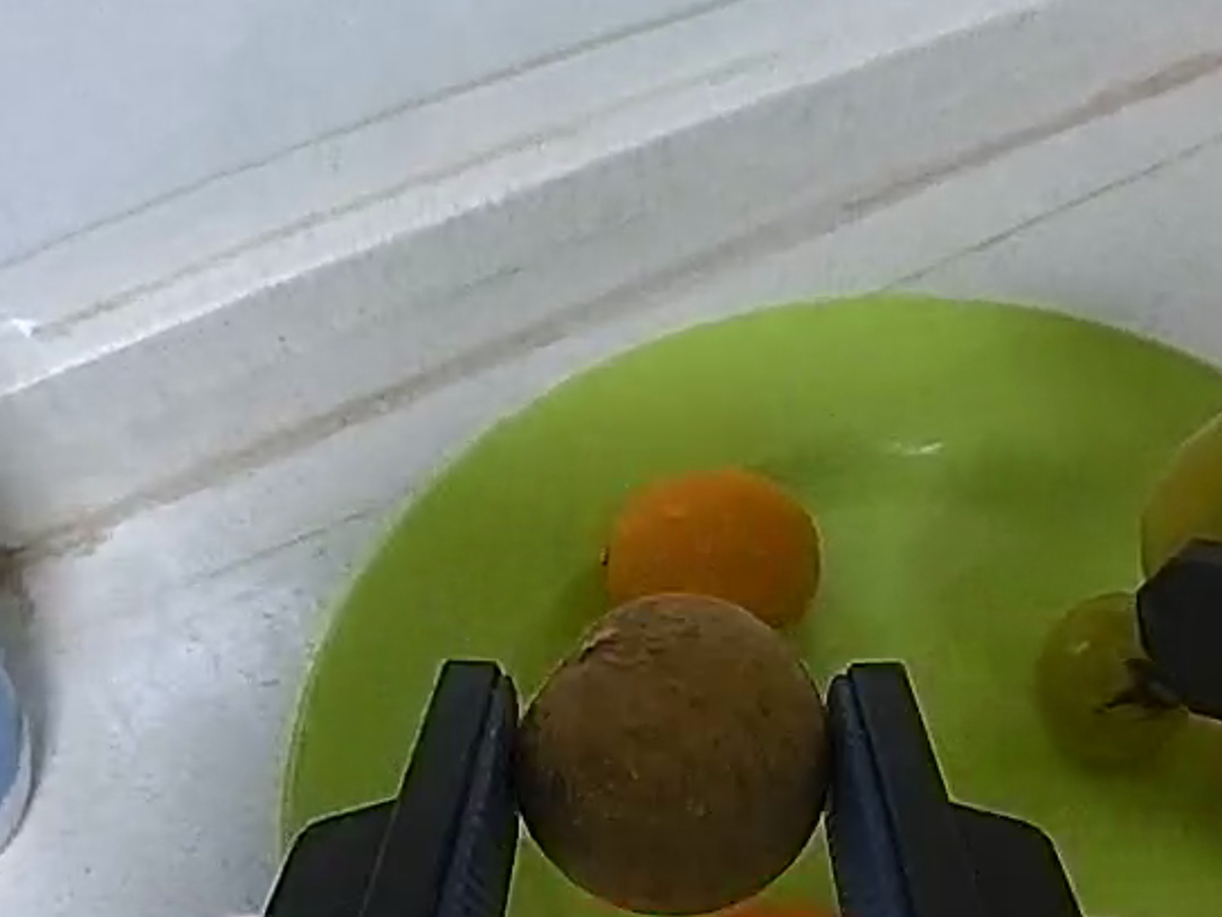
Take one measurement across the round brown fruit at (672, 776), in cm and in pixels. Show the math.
Physical span ≈ 2.7 cm
Edge pixels: (672, 596), (672, 913)
Span in pixels = 913 - 596 = 317 px
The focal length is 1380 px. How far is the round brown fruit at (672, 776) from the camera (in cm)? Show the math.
Depth = focal length * physical span / span in pixels = 1380 * 2.7 / 317 = 11.8 cm
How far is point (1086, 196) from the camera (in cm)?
35.5
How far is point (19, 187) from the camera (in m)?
0.251
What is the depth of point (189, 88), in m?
0.260
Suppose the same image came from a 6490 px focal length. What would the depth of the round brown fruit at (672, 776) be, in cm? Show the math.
Depth = focal length * physical span / span in pixels = 6490 * 2.7 / 317 = 55.3 cm
